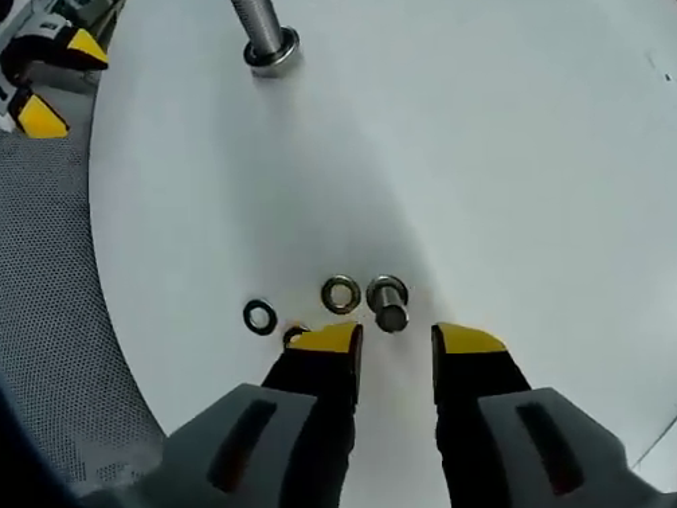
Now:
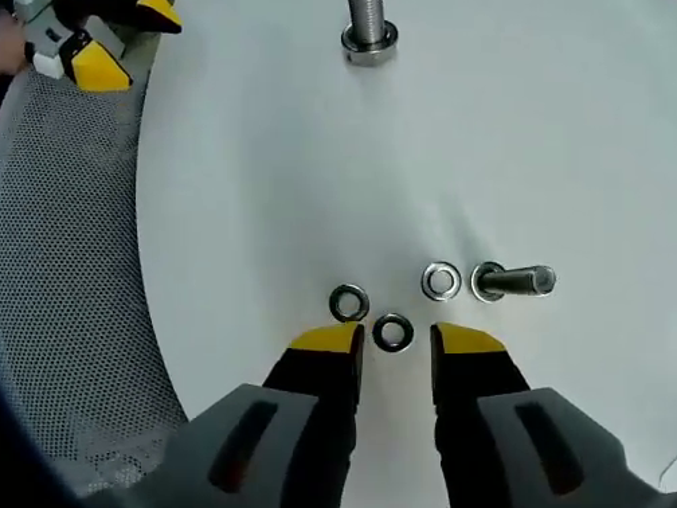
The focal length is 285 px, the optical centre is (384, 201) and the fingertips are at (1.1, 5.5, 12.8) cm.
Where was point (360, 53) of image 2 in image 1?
[262, 66]
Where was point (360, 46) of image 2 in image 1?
[262, 58]
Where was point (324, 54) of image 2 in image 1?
[234, 70]
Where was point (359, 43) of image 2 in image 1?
[261, 55]
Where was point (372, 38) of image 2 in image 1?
[272, 48]
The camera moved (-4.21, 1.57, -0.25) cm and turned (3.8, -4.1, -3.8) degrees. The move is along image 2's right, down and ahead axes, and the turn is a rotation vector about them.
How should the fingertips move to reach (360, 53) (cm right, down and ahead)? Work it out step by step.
In image 1: (262, 66)
Lens distortion: too large to triangulate
Depth ≈ 15.6 cm
Right of the camera ≈ -1.4 cm
Down from the camera ≈ -9.0 cm
From the fingertips = (right, down, depth) − fingertips = (-1.4, -9.0, 15.6) − (1.1, 5.5, 12.8) = (-2.5, -14.5, 2.8) cm
Between the fingers? no
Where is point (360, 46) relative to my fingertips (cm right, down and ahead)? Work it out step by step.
In image 1: (262, 58)
Lens distortion: too large to triangulate
Depth ≈ 15.6 cm
Right of the camera ≈ -1.5 cm
Down from the camera ≈ -9.5 cm
From the fingertips = (right, down, depth) − fingertips = (-1.5, -9.5, 15.6) − (1.1, 5.5, 12.8) = (-2.6, -15.0, 2.8) cm
Between the fingers? no
